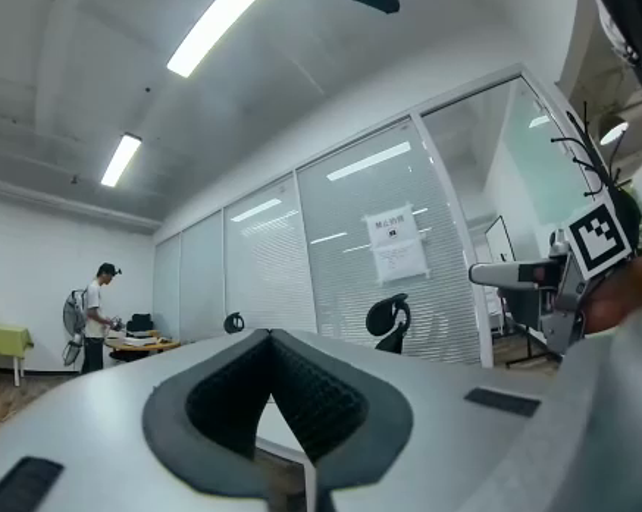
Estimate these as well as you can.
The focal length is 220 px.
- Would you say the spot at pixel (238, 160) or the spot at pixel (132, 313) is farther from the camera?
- the spot at pixel (132, 313)
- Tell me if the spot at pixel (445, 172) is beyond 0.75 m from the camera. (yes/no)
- yes
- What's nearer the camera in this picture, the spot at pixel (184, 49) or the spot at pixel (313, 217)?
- the spot at pixel (184, 49)
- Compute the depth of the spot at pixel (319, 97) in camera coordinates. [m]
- 1.88 m
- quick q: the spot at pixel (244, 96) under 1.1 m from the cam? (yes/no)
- no
